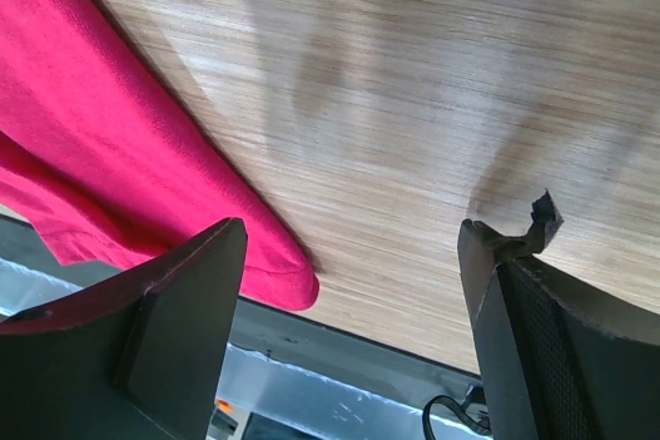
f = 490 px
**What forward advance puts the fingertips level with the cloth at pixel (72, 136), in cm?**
5.0

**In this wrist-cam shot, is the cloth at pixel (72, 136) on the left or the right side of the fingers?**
left

